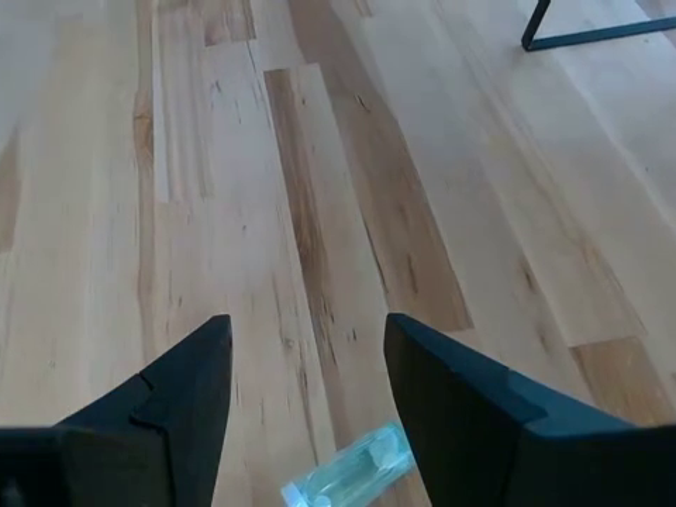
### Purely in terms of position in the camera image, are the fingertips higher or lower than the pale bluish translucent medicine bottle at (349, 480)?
Higher

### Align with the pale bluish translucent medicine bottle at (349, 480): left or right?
right

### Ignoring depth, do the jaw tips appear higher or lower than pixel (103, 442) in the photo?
Higher

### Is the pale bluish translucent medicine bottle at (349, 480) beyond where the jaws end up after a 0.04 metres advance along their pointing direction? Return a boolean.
True

